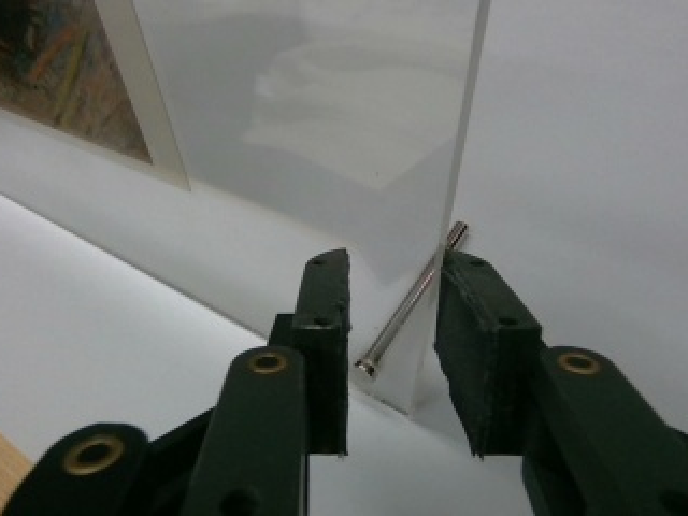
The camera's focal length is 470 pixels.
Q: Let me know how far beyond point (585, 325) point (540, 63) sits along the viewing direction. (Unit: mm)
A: Something like 73 mm.
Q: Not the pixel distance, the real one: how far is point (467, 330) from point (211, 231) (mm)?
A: Approximately 132 mm.
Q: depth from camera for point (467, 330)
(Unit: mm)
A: About 83 mm.
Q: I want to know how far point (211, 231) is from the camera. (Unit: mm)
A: Roughly 188 mm from the viewpoint.
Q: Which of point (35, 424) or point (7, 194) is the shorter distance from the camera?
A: The closer one is point (35, 424).
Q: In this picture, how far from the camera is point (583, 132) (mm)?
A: Point (583, 132) sits about 188 mm away.
